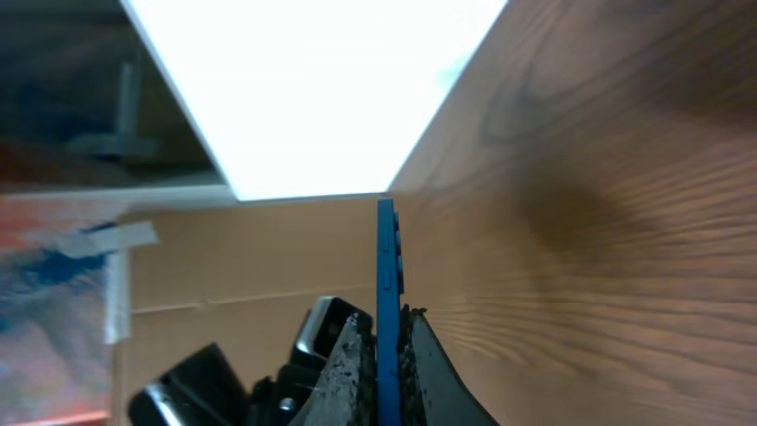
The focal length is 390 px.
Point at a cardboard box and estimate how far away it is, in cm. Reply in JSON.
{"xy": [238, 271], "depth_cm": 88.0}
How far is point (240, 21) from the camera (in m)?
0.38
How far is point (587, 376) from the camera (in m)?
0.31
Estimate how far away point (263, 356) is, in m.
0.84
